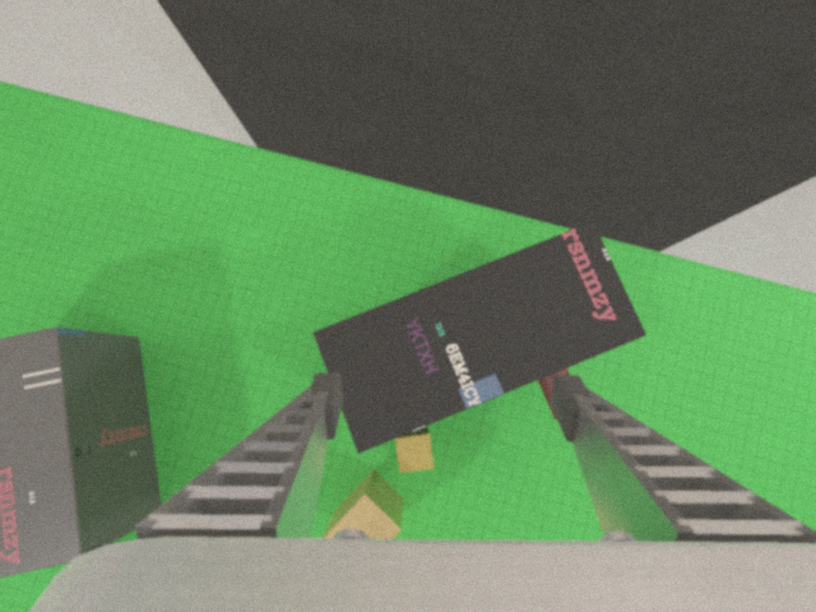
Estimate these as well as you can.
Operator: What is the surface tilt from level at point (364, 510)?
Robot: roughly 0°
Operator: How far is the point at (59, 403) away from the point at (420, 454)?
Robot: roughly 23.3 cm
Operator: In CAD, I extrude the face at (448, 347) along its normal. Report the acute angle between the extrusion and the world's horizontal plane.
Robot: roughly 90°
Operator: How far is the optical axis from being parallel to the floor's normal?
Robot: roughly 8°
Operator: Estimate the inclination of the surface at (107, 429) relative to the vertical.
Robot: roughly 0°
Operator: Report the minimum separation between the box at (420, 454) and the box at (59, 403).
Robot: roughly 19.4 cm
